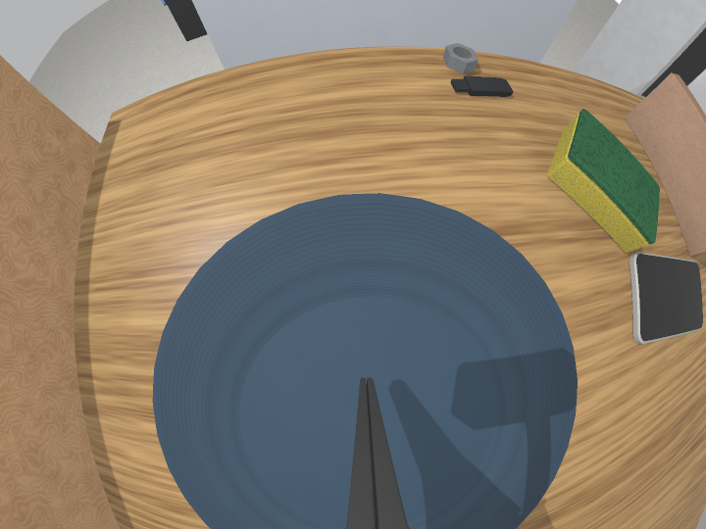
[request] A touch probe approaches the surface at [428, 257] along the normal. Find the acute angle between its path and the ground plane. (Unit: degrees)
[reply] 79°.
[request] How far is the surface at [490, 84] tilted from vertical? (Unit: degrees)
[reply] 90°.
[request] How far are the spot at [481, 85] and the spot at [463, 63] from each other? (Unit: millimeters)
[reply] 25 mm.
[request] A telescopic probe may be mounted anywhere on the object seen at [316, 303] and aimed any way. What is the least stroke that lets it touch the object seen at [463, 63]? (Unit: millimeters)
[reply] 140 mm.
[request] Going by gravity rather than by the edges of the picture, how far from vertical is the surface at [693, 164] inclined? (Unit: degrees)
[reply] 0°.
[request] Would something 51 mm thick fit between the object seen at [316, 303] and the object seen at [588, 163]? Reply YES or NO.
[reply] YES.
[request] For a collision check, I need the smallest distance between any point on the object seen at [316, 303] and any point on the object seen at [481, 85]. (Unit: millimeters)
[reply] 111 mm.
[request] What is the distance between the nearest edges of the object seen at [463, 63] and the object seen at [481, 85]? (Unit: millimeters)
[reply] 10 mm.
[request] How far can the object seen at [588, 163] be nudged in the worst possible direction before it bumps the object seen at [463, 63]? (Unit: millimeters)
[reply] 92 mm.
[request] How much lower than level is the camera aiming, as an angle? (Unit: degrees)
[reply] 78°.
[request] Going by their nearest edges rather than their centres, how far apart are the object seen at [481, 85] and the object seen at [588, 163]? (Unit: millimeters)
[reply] 54 mm.
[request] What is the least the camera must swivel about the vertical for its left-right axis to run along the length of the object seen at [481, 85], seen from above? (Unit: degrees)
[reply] 10°.
